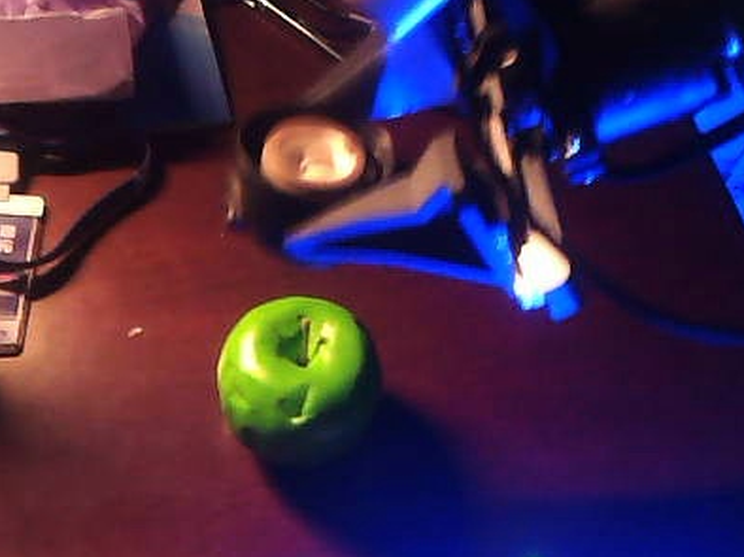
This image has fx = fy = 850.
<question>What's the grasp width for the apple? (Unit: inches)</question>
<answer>approx. 3.0 inches</answer>
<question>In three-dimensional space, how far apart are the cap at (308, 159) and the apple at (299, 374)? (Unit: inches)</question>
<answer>approx. 4.4 inches</answer>
